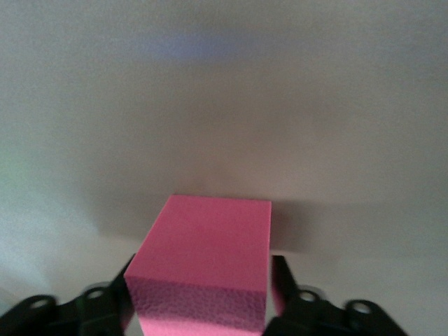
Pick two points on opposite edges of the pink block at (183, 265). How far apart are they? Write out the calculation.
Physical size ≈ 5.6 cm
Opposite edges: (130, 264), (268, 269)
Size in the image = √((268 − 130)² + (269 − 264)²) = 138 px
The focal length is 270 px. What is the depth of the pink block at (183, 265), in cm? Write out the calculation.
Distance = focal length × physical size / size in the image = 270 × 5.6 / 138 = 11.0 cm
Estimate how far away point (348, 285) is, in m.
0.19
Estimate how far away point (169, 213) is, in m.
0.14
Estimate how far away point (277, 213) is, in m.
0.15
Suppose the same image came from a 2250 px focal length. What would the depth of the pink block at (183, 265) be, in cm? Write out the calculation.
Distance = focal length × physical size / size in the image = 2250 × 5.6 / 138 = 91.3 cm
